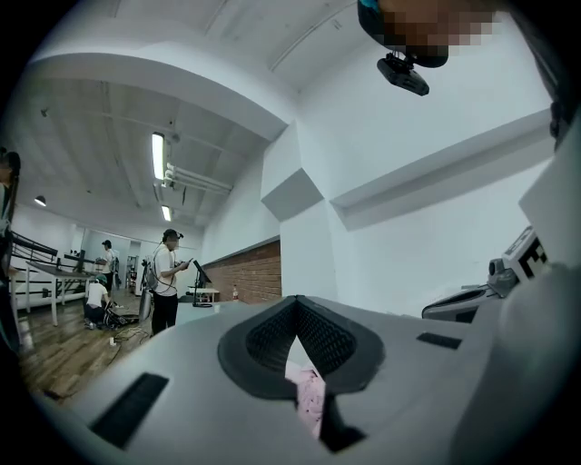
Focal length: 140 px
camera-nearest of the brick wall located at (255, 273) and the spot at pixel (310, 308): The spot at pixel (310, 308)
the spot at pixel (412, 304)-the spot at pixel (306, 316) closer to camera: The spot at pixel (306, 316)
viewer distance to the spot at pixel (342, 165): 67.0 cm
